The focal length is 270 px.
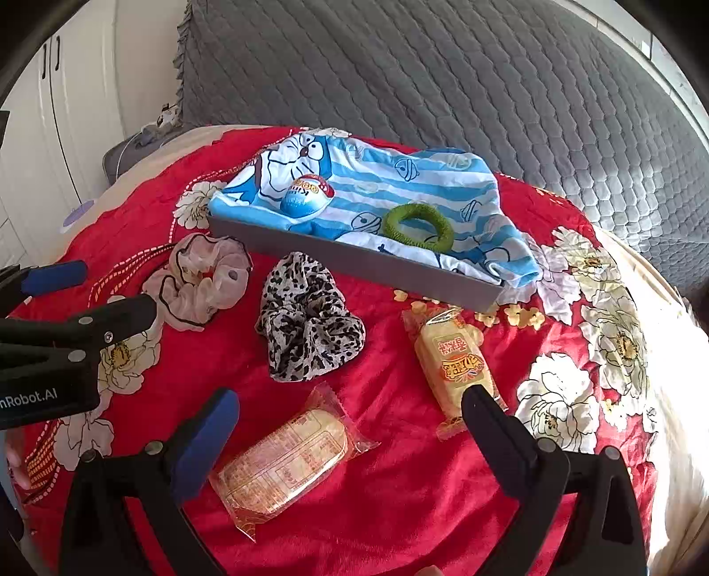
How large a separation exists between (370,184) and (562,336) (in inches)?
12.00

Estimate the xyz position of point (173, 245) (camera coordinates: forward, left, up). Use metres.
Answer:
(0.259, 0.207, 0.074)

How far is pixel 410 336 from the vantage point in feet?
0.685

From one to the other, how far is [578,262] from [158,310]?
18.83 inches

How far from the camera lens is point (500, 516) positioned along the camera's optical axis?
12.2 centimetres

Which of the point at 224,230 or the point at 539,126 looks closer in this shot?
the point at 224,230

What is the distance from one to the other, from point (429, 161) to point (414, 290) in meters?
0.215

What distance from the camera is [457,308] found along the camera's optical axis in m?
0.237

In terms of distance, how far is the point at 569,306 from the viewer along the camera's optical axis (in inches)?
9.20

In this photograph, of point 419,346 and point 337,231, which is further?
point 337,231

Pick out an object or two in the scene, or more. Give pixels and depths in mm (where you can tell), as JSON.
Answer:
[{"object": "grey tray", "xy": [355, 262], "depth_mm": 235}, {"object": "cream scrunchie", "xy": [200, 284], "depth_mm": 188}, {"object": "blue egg toy", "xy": [307, 195], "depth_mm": 260}, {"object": "green ring scrunchie", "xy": [419, 226]}, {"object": "leopard scrunchie", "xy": [308, 324], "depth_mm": 172}]

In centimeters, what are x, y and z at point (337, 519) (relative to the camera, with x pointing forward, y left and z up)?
(12.6, 0.9, -12.4)

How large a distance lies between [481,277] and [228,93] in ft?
2.455

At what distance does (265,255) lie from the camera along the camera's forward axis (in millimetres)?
261

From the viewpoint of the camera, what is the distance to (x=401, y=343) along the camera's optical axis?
0.206 meters

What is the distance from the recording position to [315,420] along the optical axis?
14.8cm

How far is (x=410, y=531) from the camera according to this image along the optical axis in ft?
0.391

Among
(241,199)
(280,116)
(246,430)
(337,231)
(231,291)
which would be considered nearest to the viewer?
(246,430)
